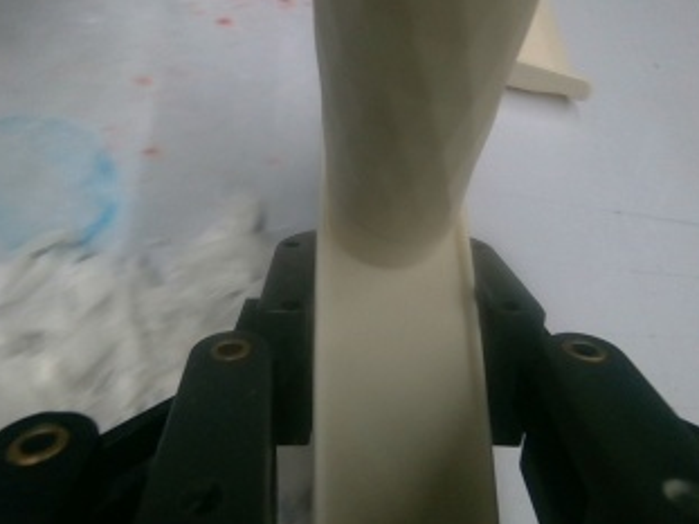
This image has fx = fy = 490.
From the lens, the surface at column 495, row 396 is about 0.080 meters away.
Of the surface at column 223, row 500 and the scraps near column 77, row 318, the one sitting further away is the scraps near column 77, row 318.
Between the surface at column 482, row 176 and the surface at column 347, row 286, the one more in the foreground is the surface at column 347, row 286.
